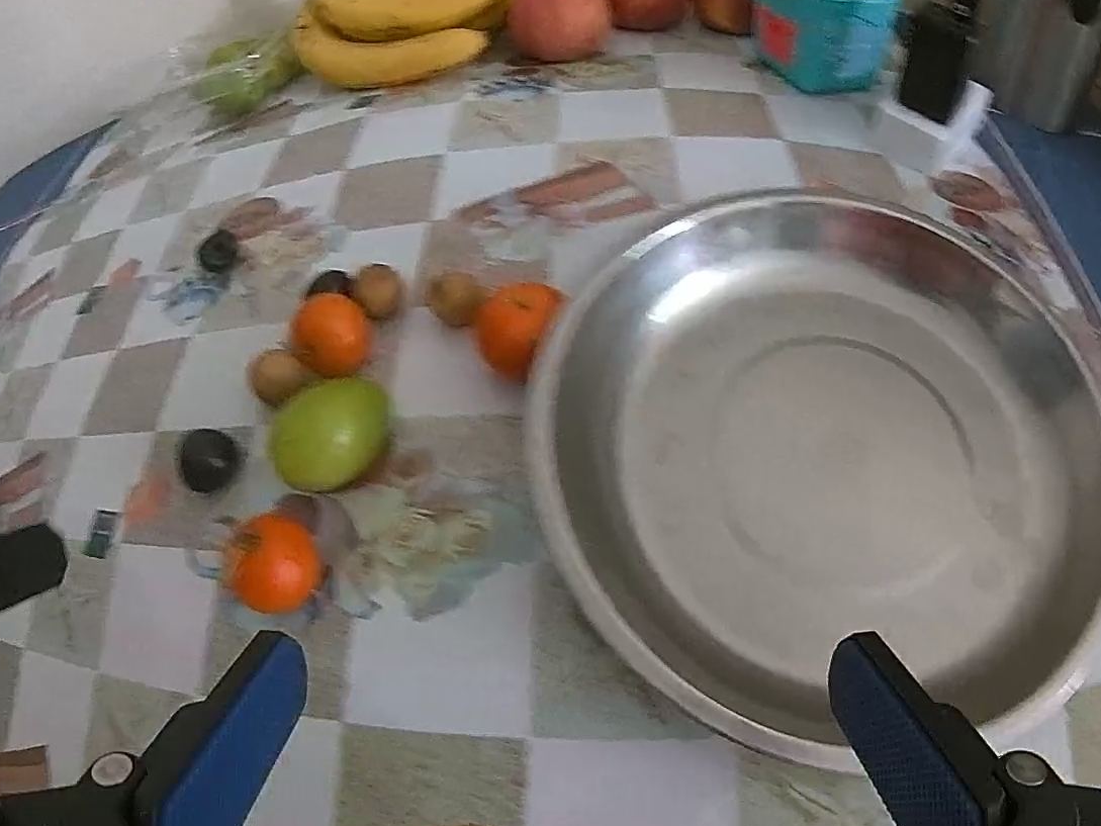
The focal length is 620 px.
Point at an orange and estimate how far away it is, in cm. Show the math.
Pixel: (518, 313)
Edges: (491, 366), (532, 282)
Span in pixels = sqrt((532 - 491)**2 + (366 - 282)**2) = 93 px
Actual span ~ 3.7 cm
Distance from the camera = focal length * actual span / span in pixels = 620 * 3.7 / 93 = 24.7 cm
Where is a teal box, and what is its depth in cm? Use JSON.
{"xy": [821, 13], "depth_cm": 28.6}
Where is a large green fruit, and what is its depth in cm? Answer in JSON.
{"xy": [333, 428], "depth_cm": 21.8}
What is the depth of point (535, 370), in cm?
21.6
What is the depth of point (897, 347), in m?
0.242
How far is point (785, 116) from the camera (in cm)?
32.8
